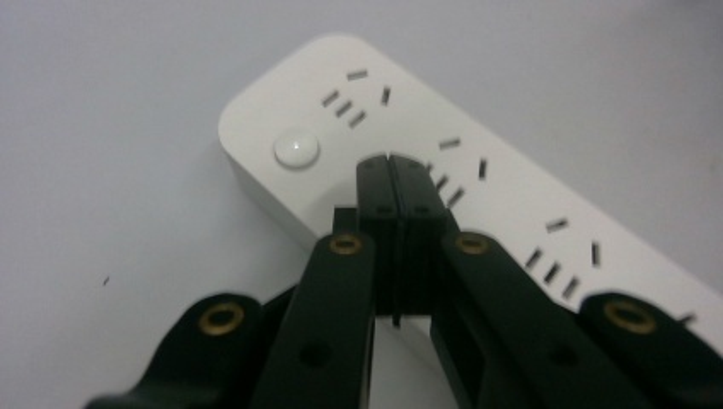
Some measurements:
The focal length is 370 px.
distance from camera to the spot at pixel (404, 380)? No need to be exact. 124 mm
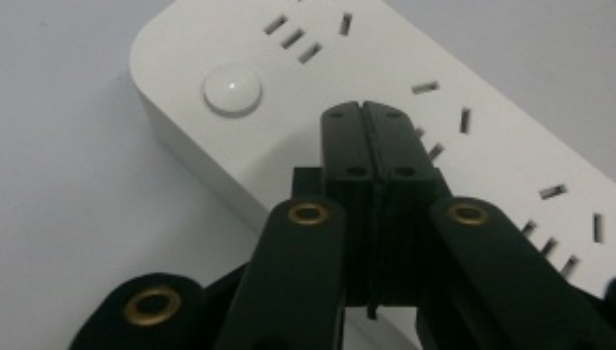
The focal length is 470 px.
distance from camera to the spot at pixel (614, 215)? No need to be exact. 115 mm
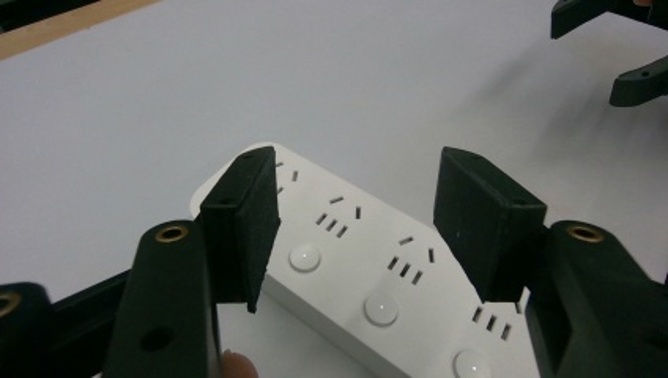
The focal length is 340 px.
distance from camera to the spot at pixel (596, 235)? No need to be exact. 73 mm
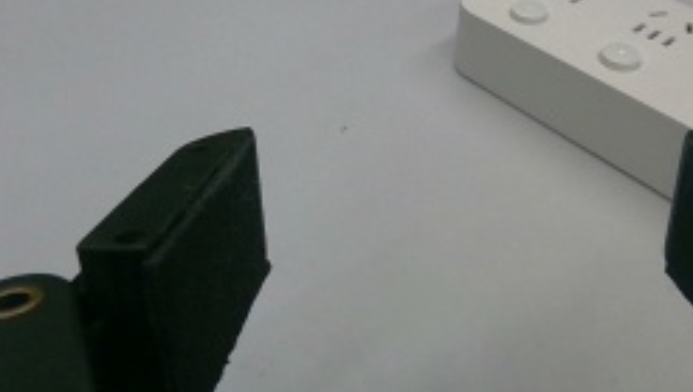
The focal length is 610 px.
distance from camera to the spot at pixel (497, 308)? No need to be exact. 179 mm
